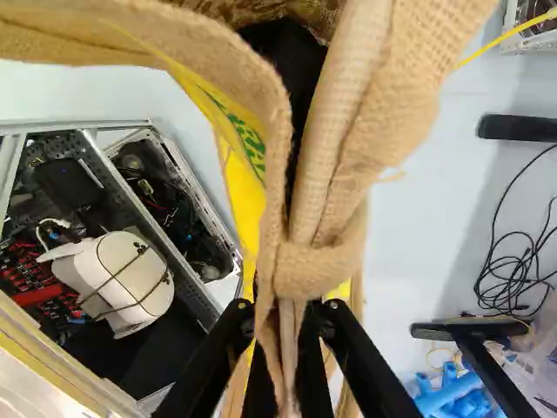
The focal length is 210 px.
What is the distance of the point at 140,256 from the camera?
0.339 metres

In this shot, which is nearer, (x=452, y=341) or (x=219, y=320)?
(x=219, y=320)

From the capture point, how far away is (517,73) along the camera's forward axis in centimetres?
55.6

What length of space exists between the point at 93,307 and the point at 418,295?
1.061 metres

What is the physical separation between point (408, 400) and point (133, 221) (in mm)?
467

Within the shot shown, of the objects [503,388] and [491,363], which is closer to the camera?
[503,388]

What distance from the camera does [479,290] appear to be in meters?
0.880

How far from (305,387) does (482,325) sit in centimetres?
132.1

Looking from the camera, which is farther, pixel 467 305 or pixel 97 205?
pixel 467 305

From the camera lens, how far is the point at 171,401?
0.079 m

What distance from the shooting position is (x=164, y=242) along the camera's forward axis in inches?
16.52

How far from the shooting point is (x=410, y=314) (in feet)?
3.091

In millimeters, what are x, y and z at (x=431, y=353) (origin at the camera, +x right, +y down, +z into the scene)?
(747, 714, 1060)

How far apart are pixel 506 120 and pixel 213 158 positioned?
87.5 centimetres

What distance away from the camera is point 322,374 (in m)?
0.089

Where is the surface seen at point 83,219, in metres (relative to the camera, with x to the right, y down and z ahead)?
(-0.334, 0.006, 0.336)

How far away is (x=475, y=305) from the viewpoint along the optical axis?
916 mm
